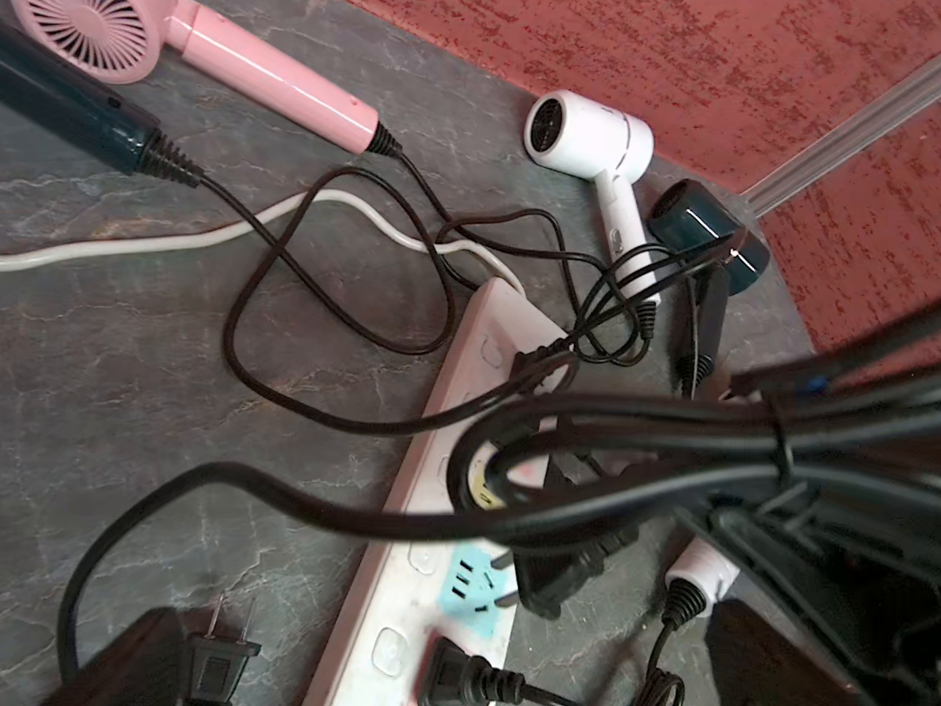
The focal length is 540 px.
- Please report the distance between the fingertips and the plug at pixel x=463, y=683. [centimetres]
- 14.6cm
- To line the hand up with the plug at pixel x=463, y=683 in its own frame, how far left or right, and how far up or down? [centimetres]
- 0.7cm to the right, 12.8cm down
